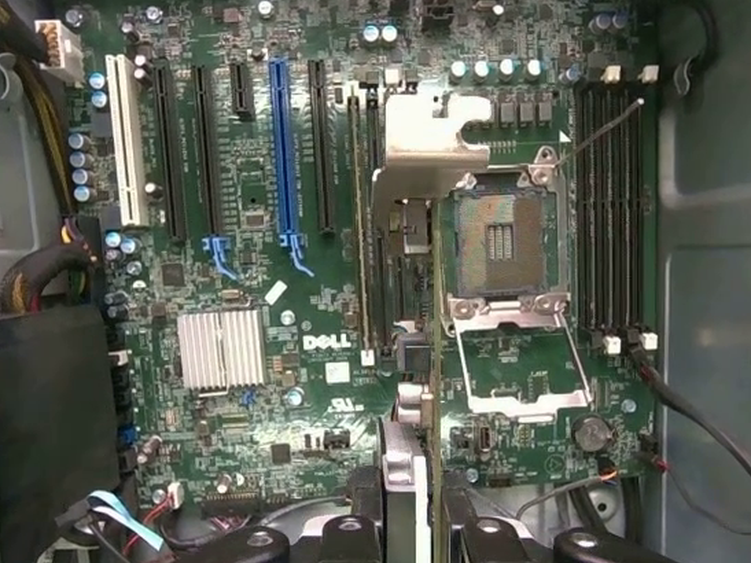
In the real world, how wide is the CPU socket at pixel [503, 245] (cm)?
roughly 4.9 centimetres
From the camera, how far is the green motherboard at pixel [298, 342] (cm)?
Maybe 30.6 centimetres.
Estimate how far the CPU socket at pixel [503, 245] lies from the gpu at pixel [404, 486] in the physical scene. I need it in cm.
I get 20.2 centimetres.
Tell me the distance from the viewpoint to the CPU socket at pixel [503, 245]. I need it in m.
Approximately 0.303 metres.
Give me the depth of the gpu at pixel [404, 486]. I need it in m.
It's roughly 0.130 metres from the lens.
